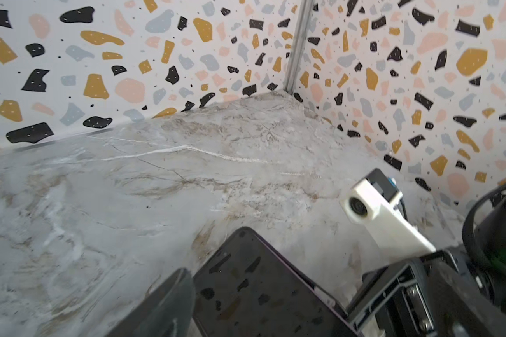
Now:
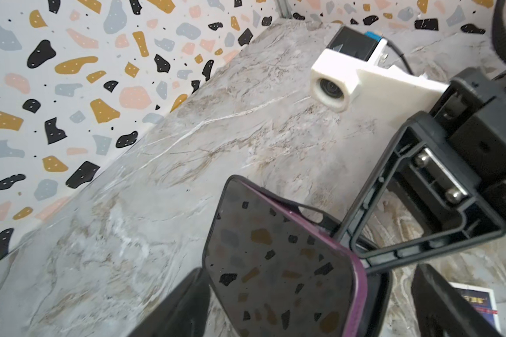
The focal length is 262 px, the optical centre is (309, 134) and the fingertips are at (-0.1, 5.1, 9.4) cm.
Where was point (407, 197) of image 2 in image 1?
[384, 312]
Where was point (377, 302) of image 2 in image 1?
out of view
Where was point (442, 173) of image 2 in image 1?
[422, 308]
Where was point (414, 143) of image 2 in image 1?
[408, 277]
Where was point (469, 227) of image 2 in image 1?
out of view
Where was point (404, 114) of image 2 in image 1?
[396, 249]
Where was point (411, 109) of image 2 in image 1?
[403, 248]
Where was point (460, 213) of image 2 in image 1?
out of view
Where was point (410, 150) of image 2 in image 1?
[406, 281]
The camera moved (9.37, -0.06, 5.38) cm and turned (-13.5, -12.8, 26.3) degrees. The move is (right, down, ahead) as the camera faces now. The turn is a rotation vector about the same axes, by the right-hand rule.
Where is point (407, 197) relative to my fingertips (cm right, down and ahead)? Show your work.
Same point in image 1: (384, 312)
Lens distortion: small
Without the rotation = (384, 312) rotated by (13.5, 12.8, -26.3) degrees = (500, 187)
Disparity in x = 500 - 407 = 93 px
Pixels from centre = 500 - 309 = 191 px
Depth = (focal length × move right - pixels from centre × move ahead) / disparity = (262 × 9.37 - 191 × 5.38) / 93 = (2454.94 - 1027.58) / 93 = 1427.36 / 93 = 15.3 cm
Right of the camera ≈ 5.7 cm
Down from the camera ≈ 3.5 cm
Offset = (right, down, depth) - fingertips = (5.7, 3.5, 15.3) - (-0.1, 5.1, 9.4) = (5.8, -1.6, 5.9) cm
If I closed now, would that point be between the fingertips? no
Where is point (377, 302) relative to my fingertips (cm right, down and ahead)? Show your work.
Same point in image 1: out of view, so can't triangulate
Estimated depth ≈ 12.5 cm
Right of the camera ≈ 3.2 cm
Down from the camera ≈ 7.5 cm
Offset = (right, down, depth) - fingertips = (3.2, 7.5, 12.5) - (-0.1, 5.1, 9.4) = (3.3, 2.4, 3.1) cm
If I closed now, would that point be between the fingertips? no
